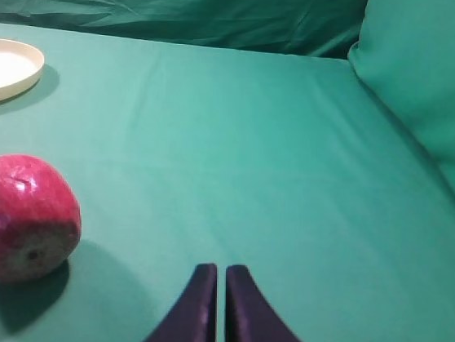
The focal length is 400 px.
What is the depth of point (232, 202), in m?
0.358
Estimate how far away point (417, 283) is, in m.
0.300
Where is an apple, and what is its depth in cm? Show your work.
Position in the image: (18, 218)
Edges: (19, 154), (19, 282)
Size in pixels = 282 - 154 = 128 px
Actual size ≈ 8.0 cm
Distance from the camera = focal length * actual size / size in pixels = 400 * 8.0 / 128 = 25.0 cm
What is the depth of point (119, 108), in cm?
47.7
